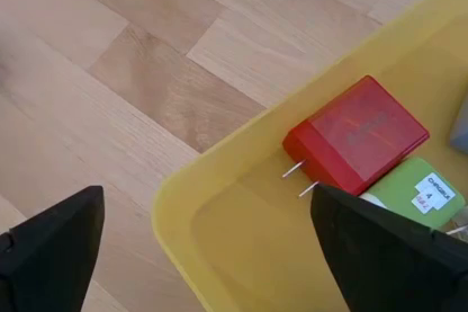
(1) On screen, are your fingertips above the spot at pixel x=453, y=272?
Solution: yes
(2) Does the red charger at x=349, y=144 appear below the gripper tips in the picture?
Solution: no
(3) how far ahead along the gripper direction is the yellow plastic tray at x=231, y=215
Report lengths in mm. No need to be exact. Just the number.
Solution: 82
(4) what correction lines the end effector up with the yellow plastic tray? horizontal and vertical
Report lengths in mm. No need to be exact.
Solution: right: 18, then down: 56
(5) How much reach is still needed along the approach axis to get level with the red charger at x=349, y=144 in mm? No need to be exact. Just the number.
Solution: 75
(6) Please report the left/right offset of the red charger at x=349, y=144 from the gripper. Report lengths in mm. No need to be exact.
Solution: right: 74
